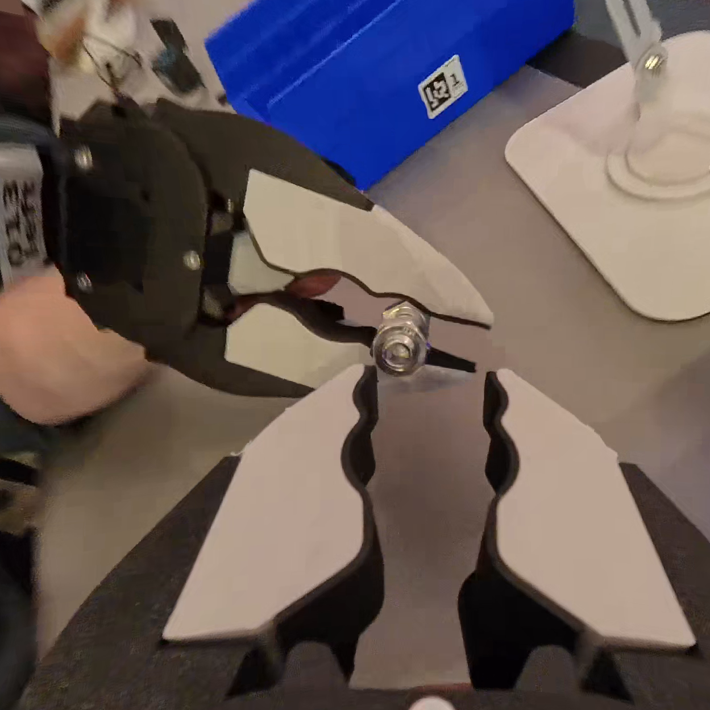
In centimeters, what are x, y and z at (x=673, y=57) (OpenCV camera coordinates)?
(24.0, -21.8, 33.4)

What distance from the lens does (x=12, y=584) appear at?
41.7cm

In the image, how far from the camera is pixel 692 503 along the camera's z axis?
179mm

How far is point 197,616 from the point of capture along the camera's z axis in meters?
0.06

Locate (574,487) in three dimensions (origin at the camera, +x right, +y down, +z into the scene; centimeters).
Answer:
(4.2, 2.5, 7.7)

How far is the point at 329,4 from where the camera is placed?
52.1cm

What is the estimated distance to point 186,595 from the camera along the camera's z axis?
0.219 ft

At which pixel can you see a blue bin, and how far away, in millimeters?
[391,44], 367 millimeters

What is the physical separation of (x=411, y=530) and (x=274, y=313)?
14.5cm

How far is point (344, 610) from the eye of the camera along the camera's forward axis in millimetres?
66

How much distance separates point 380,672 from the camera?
21.2 centimetres

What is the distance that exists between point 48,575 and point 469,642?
0.34 meters

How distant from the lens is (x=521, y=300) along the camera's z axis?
0.29m
